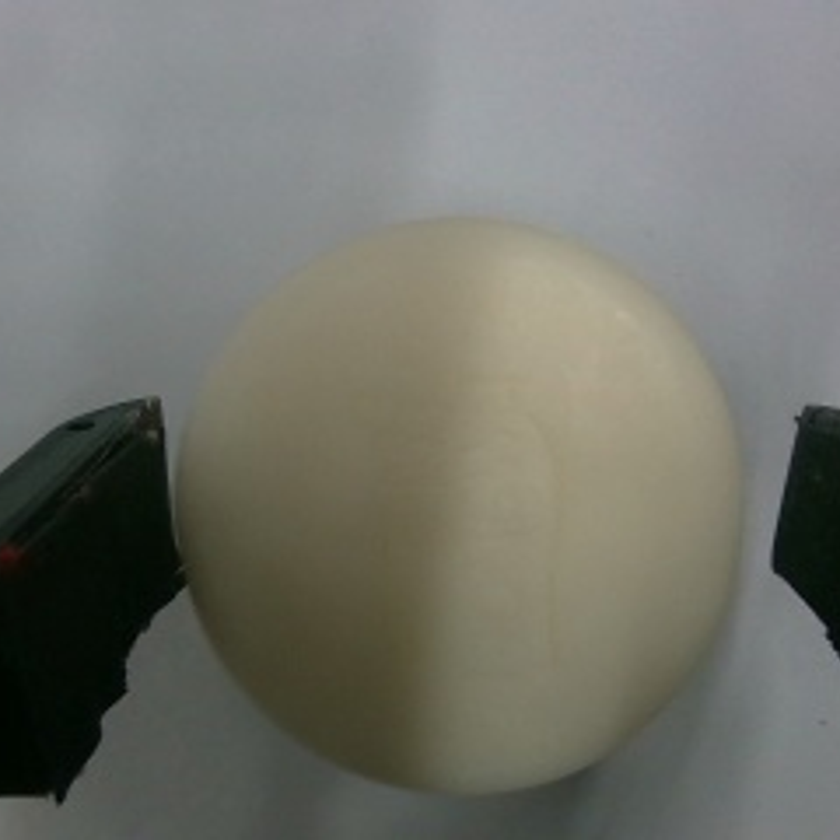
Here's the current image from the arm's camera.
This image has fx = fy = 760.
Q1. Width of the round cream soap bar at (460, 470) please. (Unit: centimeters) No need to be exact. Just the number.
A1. 6

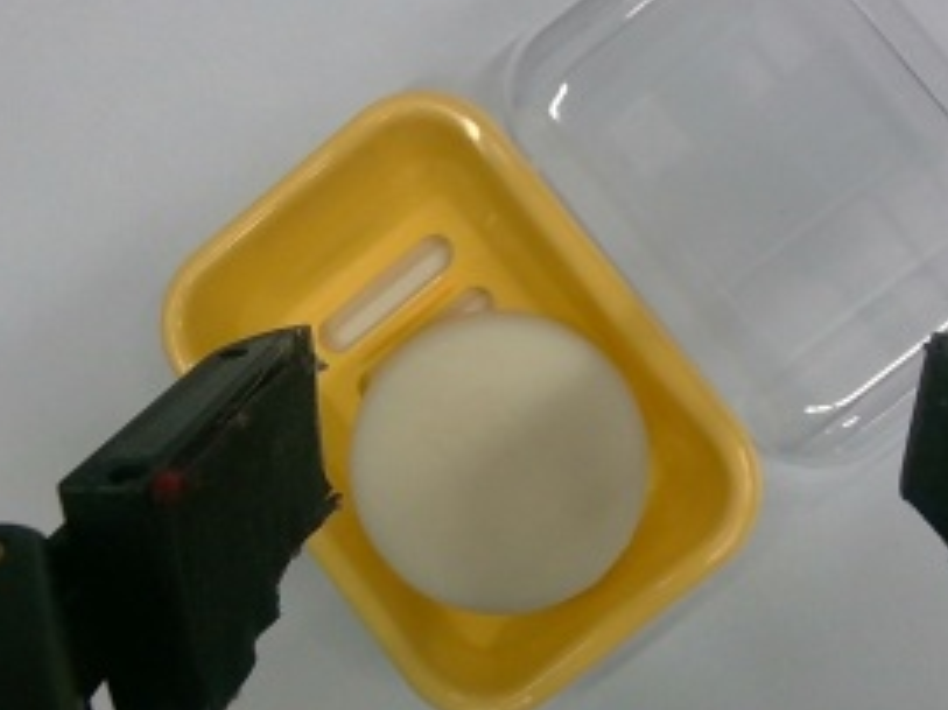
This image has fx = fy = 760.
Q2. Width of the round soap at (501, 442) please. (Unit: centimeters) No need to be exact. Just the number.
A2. 6

